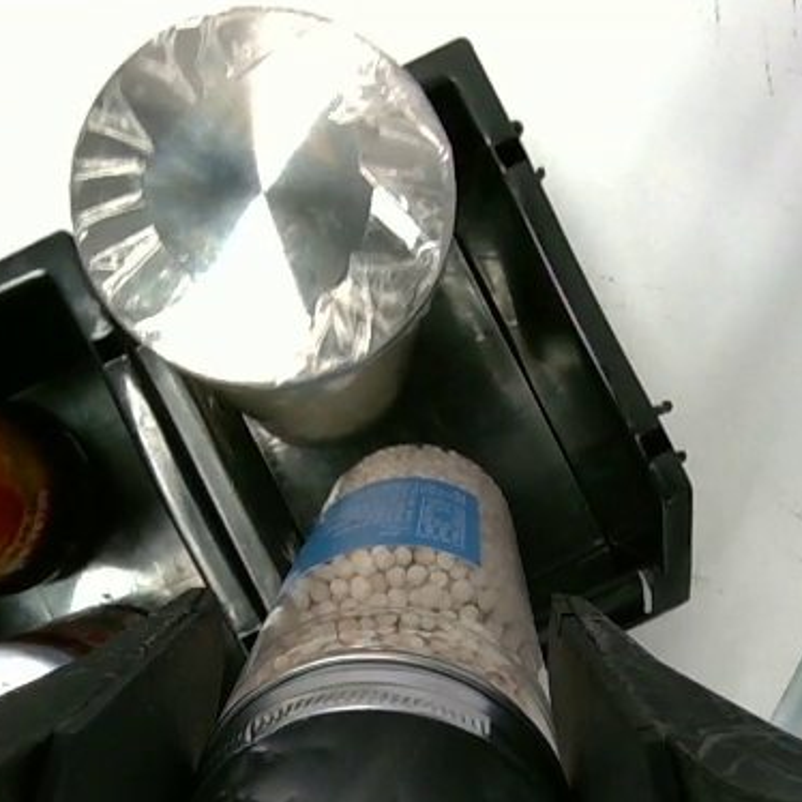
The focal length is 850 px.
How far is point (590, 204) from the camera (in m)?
0.31
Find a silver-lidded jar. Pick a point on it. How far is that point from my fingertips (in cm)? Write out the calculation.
Where the fingertips would meet: at (384, 613), depth ≈ 14.9 cm
Silver-lidded jar: at (262, 189), depth ≈ 14.9 cm
Forward = object depth - fingertip depth = 14.9 - 14.9 = 0.0 cm
Right of the fingertips ≈ -2.2 cm
Down from the fingertips ≈ -7.5 cm
Distance = √(forward² + right² + down²) = √(0.0² + (-2.2)² + (-7.5)²) = 7.8 cm
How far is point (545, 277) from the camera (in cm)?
23.4
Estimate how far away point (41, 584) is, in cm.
30.0
